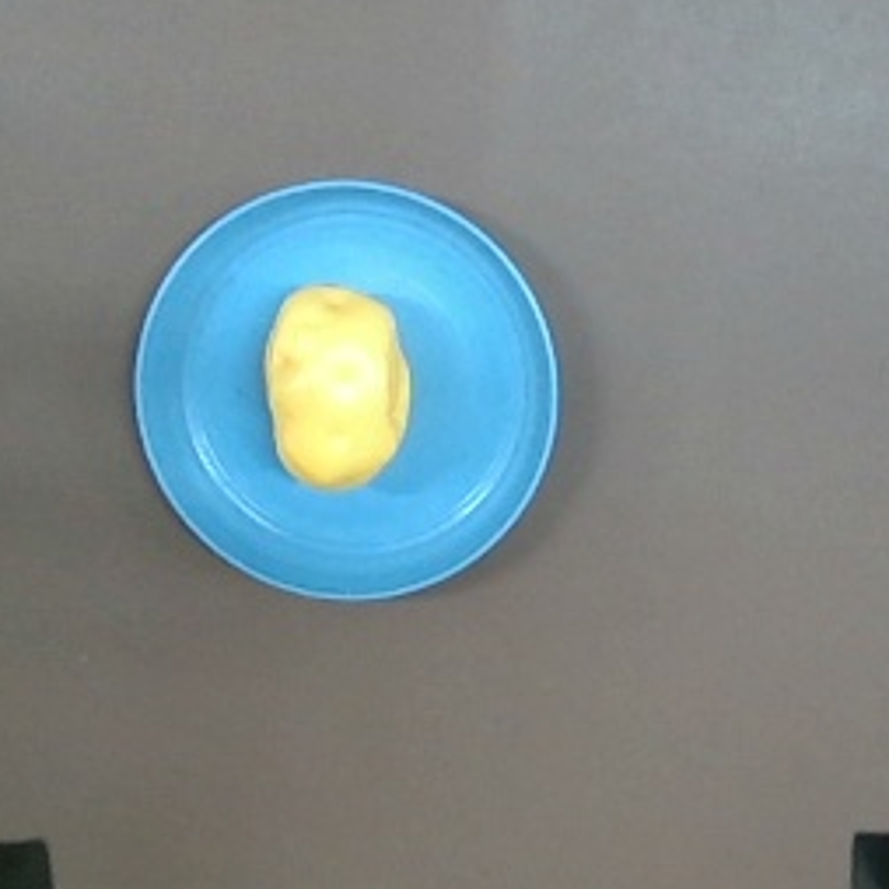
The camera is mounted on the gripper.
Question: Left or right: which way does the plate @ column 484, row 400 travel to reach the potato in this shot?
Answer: left

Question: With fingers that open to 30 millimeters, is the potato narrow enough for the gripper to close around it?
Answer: no

